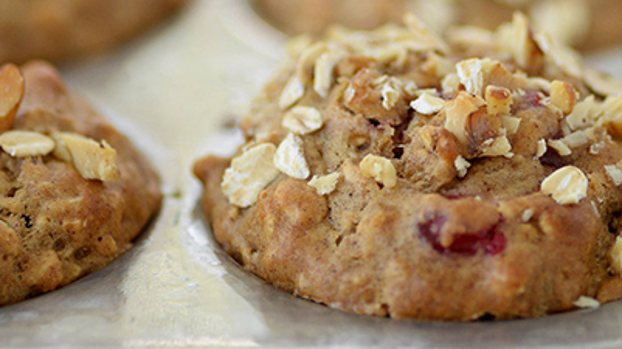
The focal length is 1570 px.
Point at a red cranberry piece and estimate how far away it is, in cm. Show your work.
Location: (464, 239)
Endpoints: (421, 231), (506, 245)
Size in the image = √((506 − 421)² + (245 − 231)²) = 86 px
Real size ≈ 1.1 cm
Depth = focal length × real size ÷ size in the image = 1570 × 1.1 ÷ 86 = 20.1 cm
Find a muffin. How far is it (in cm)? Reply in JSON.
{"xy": [464, 177], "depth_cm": 21.4}
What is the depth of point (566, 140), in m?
0.219
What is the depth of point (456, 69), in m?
0.225
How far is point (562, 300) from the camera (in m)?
0.208
